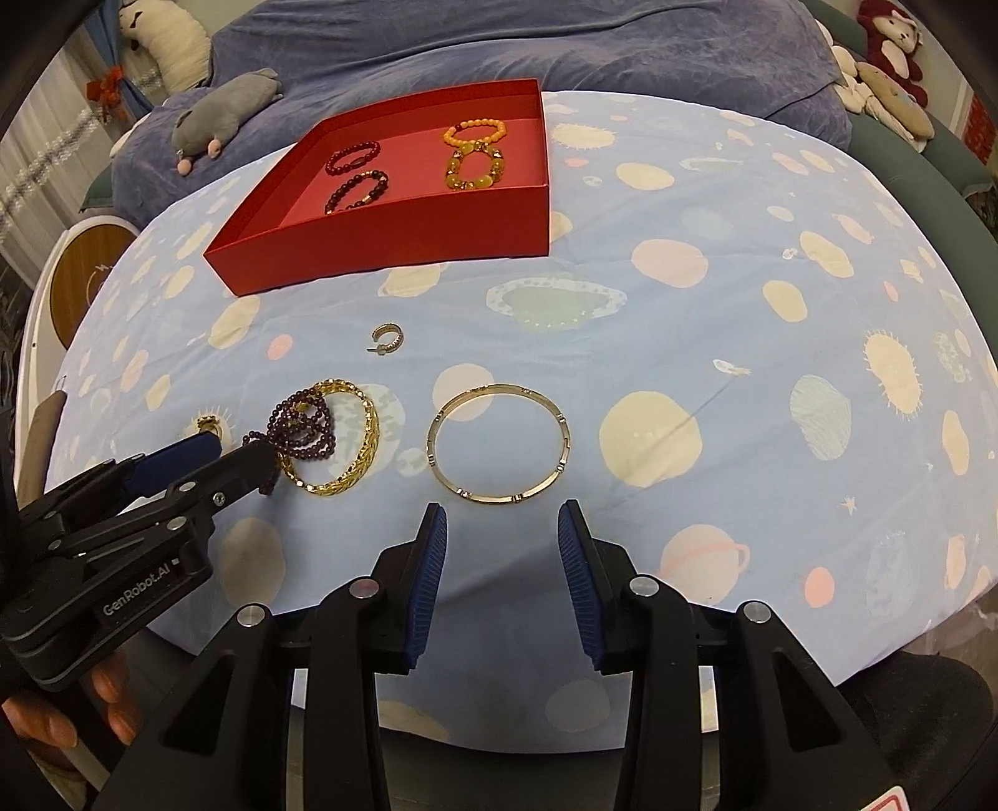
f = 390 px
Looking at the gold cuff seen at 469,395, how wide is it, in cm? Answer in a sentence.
Width-wise, the gold cuff seen at 469,395 comes in at 6.3 cm.
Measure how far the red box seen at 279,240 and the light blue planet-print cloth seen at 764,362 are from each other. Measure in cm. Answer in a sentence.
The distance of the red box seen at 279,240 from the light blue planet-print cloth seen at 764,362 is about 28.7 cm.
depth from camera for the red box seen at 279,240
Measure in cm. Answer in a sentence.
In camera coordinates, the red box seen at 279,240 has a depth of 19.3 cm.
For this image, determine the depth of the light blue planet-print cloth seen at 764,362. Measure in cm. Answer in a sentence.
The light blue planet-print cloth seen at 764,362 appears at a camera distance of 16.5 cm.
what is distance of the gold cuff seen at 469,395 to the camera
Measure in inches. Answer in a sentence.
The depth of the gold cuff seen at 469,395 is 7.0 in.
